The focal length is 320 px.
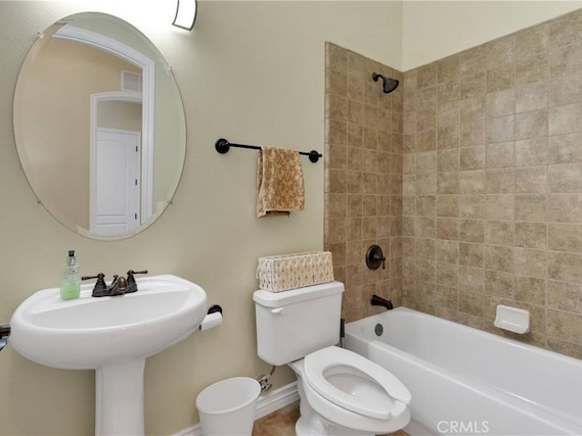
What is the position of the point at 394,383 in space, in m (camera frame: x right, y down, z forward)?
(0.46, 0.74, 1.44)

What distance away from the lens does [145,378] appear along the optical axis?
1.41 metres

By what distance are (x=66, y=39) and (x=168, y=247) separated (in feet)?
2.93

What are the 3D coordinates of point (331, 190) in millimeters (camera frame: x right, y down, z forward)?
(252, -171, 2005)

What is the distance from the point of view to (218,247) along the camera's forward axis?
160 cm

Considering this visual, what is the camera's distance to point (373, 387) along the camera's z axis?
158 centimetres

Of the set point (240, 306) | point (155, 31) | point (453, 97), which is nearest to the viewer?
point (155, 31)

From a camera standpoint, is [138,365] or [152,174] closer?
[138,365]

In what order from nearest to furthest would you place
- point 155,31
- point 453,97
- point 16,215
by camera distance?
point 16,215 → point 155,31 → point 453,97

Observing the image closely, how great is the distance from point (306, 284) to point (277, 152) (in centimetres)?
72

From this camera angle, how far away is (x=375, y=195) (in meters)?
2.26

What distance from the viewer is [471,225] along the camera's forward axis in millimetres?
2072

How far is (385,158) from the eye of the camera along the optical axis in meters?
2.31

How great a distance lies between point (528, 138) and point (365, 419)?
170cm

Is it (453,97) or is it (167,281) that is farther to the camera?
(453,97)

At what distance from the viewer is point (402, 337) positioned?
7.46 ft

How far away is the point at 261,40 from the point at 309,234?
1108 mm

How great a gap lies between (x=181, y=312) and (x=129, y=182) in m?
0.65

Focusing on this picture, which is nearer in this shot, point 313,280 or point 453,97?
point 313,280

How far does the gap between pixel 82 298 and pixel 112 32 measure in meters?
1.06

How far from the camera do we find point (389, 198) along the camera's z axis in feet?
7.73

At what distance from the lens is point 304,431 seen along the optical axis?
1.63 metres

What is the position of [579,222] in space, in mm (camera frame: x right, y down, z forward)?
(1450, 20, 1651)
